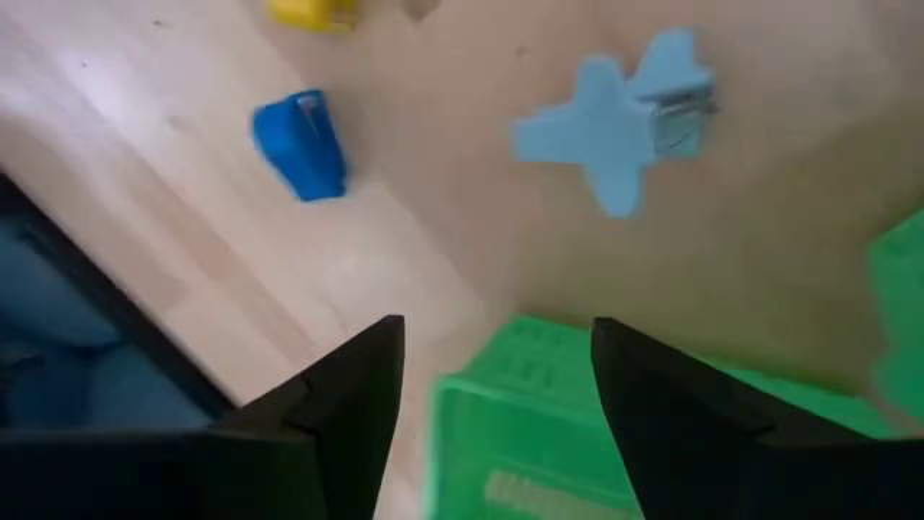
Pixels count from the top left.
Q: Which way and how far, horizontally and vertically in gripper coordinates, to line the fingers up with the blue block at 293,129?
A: left 6.6 cm; up 4.2 cm
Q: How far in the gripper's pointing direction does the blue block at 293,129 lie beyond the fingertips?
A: 6.5 cm
